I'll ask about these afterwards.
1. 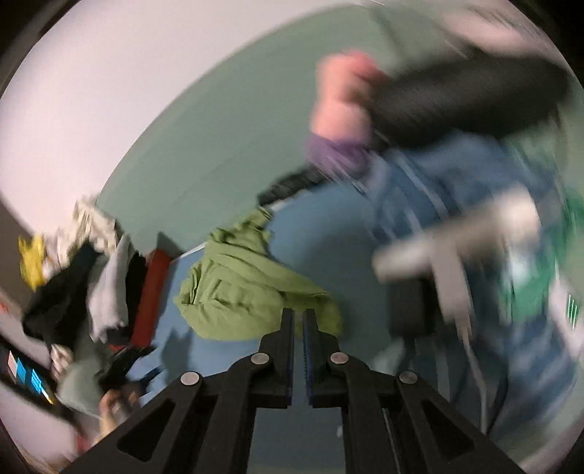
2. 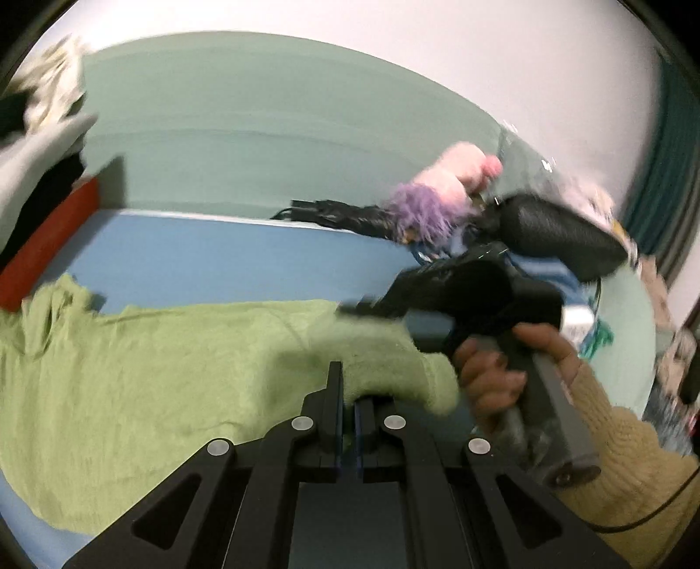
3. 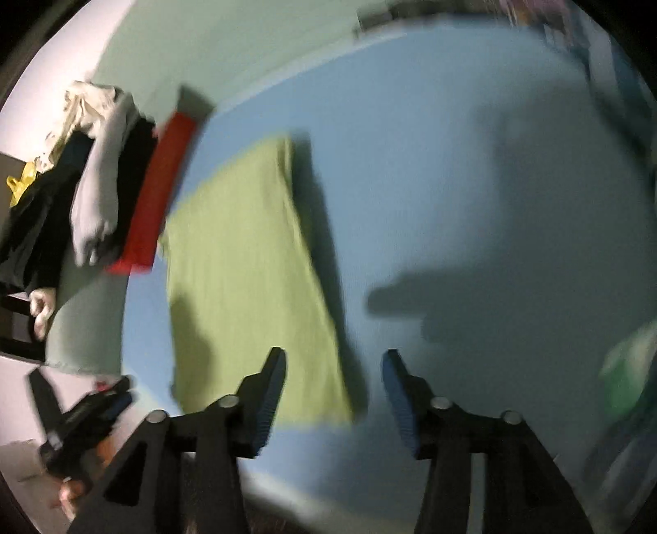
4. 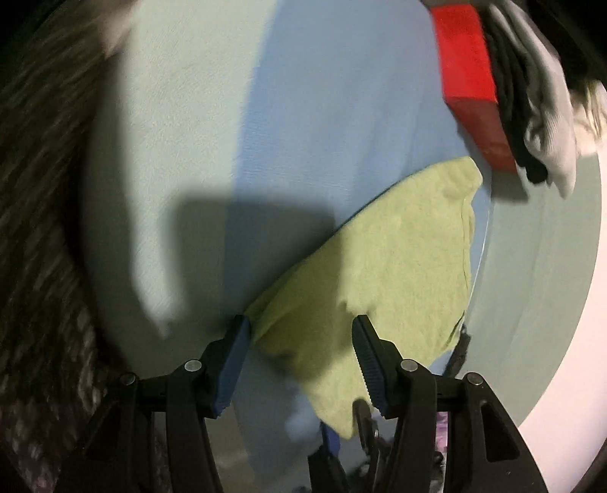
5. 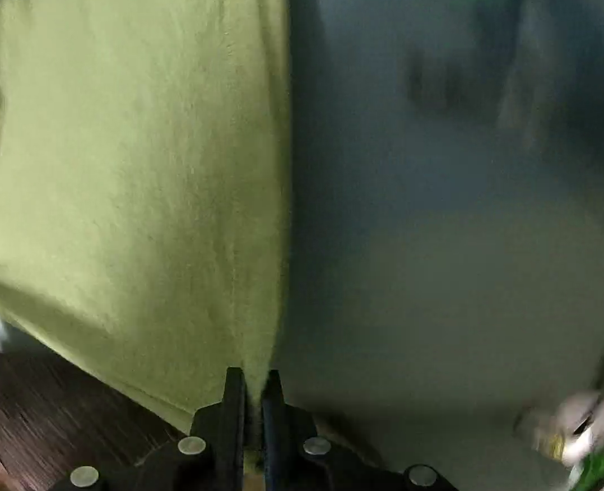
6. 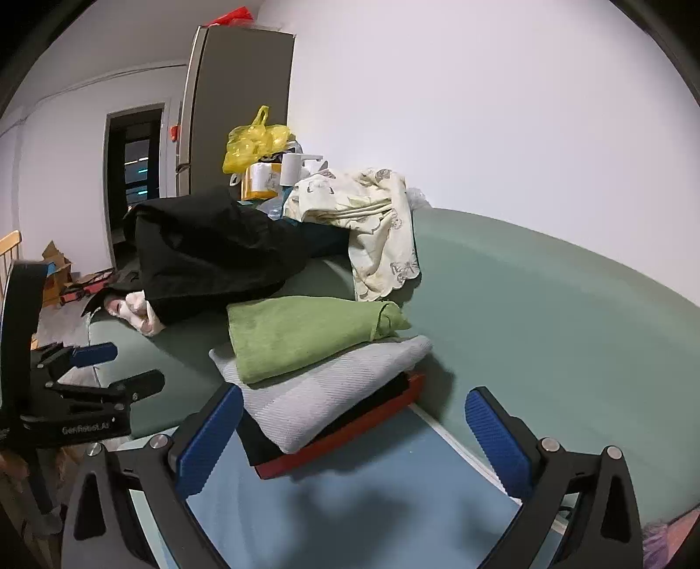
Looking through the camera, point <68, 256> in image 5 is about 171mm away.
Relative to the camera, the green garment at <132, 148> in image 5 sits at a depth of 140mm.
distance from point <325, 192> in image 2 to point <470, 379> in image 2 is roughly 403mm
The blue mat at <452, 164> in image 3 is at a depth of 156mm.
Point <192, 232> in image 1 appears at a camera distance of 652mm.
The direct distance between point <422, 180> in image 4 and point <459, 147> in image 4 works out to 154mm.
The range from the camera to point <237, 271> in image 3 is 247mm.
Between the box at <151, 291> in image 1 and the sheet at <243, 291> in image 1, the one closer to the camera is the sheet.
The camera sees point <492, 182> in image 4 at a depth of 424mm.
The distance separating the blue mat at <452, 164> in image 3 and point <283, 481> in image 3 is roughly 315mm.
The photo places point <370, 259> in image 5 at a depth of 126mm.
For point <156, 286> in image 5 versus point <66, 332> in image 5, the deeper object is point <66, 332> in image 5.
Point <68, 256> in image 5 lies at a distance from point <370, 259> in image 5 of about 169mm.
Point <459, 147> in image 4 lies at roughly 241mm from the camera.
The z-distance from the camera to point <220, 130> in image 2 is 345mm.
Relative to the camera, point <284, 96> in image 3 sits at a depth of 288mm.
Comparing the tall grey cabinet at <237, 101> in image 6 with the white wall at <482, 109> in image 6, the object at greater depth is the tall grey cabinet.
